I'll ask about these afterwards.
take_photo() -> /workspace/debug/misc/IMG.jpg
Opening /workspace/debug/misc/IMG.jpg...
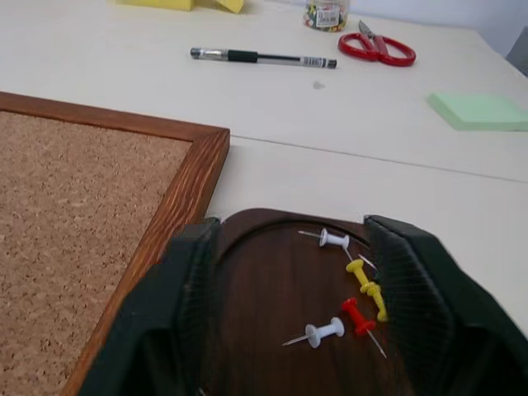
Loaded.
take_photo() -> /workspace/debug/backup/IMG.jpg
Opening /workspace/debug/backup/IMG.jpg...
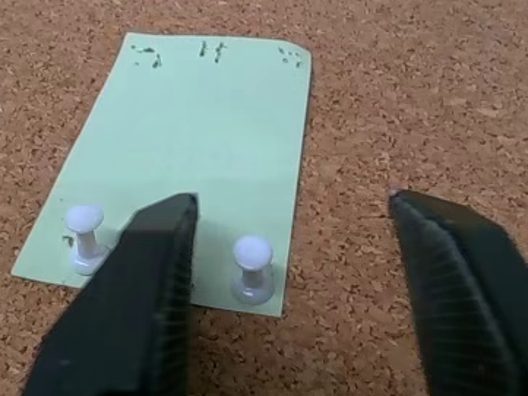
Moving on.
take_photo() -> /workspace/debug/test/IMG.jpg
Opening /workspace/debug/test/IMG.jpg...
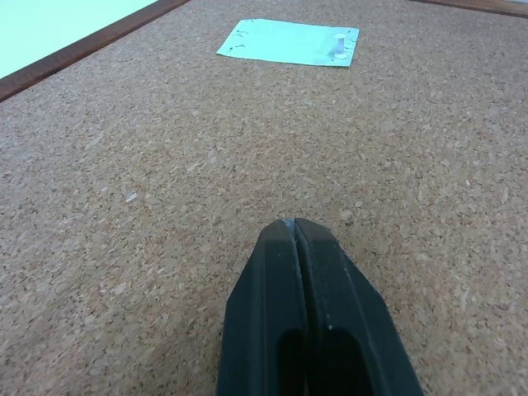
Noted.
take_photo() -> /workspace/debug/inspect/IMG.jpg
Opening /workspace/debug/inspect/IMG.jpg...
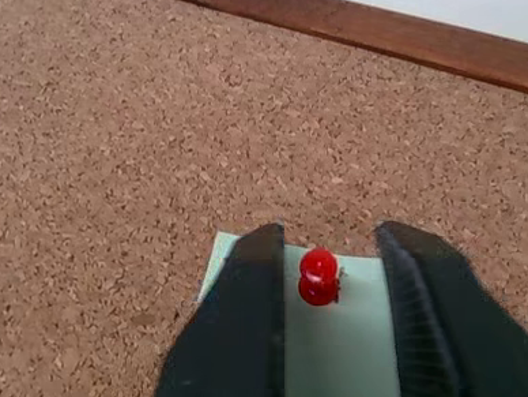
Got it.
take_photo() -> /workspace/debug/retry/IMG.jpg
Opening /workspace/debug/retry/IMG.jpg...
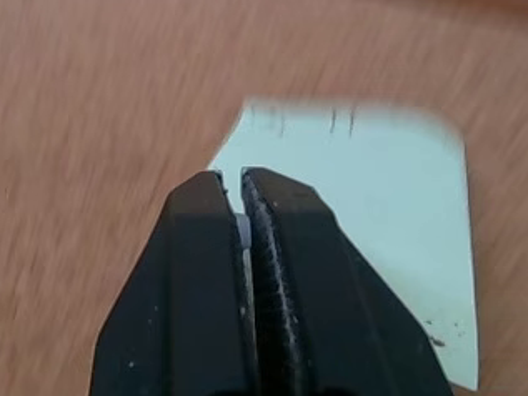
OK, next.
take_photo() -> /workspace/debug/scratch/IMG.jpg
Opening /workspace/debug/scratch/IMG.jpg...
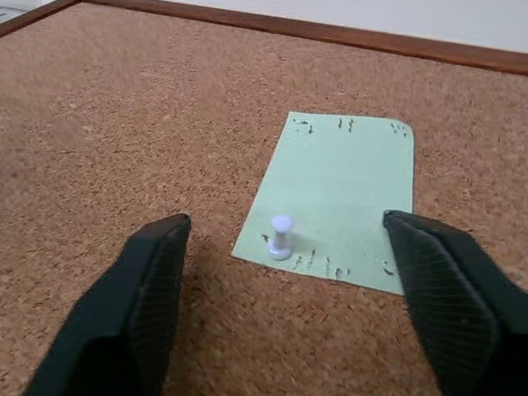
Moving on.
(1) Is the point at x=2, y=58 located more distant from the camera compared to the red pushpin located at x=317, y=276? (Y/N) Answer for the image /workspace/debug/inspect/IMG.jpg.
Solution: Y
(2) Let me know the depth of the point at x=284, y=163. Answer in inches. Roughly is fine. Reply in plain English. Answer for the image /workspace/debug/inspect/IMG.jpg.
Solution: The point at x=284, y=163 lies at roughly 5 inches from the camera.
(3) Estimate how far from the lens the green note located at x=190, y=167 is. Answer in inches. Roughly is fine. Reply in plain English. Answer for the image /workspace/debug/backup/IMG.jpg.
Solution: The camera sees the green note located at x=190, y=167 at a depth of 5 inches.
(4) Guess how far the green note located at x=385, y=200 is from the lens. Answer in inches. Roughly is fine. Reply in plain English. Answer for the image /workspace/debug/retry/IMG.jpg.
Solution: Seen from the camera, the green note located at x=385, y=200 lies at a depth of 5 inches.
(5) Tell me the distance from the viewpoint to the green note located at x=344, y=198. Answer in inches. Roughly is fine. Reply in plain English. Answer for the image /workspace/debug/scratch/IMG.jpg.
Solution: From the look of it, the green note located at x=344, y=198 is 5 inches from the camera.
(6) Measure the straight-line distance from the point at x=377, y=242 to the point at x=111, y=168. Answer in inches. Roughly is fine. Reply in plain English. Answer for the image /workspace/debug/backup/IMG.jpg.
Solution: The distance from the point at x=377, y=242 to the point at x=111, y=168 is 2 inches.
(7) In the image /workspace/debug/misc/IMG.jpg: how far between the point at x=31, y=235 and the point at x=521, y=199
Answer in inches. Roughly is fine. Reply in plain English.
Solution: The distance of the point at x=31, y=235 from the point at x=521, y=199 is about 11 inches.
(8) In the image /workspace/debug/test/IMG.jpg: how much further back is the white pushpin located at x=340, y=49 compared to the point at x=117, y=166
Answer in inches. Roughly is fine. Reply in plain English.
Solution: The additional distance from the camera to the white pushpin located at x=340, y=49, beyond the point at x=117, y=166, is 2 inches.
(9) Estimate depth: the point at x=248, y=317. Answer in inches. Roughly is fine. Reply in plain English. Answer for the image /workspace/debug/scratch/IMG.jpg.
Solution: Seen from the camera, the point at x=248, y=317 lies at a depth of 4 inches.
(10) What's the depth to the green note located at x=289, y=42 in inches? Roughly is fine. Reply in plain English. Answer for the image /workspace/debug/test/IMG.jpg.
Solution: From the look of it, the green note located at x=289, y=42 is 7 inches from the camera.
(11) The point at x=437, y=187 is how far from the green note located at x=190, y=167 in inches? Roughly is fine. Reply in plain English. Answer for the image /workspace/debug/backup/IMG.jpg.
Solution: Taking depth into account, the green note located at x=190, y=167 and the point at x=437, y=187 are 2 inches apart.
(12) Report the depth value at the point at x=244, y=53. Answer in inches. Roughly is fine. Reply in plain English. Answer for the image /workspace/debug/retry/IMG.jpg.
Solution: Relative to the camera, the point at x=244, y=53 sits at a depth of 7 inches.
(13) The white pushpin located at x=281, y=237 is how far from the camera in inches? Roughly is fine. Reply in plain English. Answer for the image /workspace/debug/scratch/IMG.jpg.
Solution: The z-distance from the camera to the white pushpin located at x=281, y=237 is 4 inches.
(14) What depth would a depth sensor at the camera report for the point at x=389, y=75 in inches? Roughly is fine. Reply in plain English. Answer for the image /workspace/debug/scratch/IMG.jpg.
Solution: Looking through the camera, the point at x=389, y=75 is about 7 inches away.
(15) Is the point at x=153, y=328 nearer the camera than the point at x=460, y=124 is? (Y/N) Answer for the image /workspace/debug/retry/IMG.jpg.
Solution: Y
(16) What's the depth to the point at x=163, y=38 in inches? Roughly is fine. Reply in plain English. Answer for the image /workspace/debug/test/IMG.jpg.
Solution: The range from the camera to the point at x=163, y=38 is 8 inches.
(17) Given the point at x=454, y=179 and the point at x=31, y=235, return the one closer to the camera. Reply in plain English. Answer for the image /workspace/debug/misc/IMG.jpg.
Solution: From the camera's viewpoint, the closer of the point at x=454, y=179 and the point at x=31, y=235 is the point at x=31, y=235.
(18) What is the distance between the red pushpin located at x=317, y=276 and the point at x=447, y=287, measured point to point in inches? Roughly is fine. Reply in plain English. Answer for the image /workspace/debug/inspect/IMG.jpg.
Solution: The real-world distance between the red pushpin located at x=317, y=276 and the point at x=447, y=287 is approximately 1 inch.
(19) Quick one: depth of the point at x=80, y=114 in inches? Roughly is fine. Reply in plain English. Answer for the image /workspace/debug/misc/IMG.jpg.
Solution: The point at x=80, y=114 is at a depth of 8 inches.
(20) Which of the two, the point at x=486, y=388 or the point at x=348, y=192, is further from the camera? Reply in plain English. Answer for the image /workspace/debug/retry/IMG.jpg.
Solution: Of the point at x=486, y=388 and the point at x=348, y=192, the more remote from the camera is the point at x=348, y=192.
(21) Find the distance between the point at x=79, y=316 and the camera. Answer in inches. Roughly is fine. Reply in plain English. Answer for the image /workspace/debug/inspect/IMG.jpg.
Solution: In camera coordinates, the point at x=79, y=316 has a depth of 4 inches.
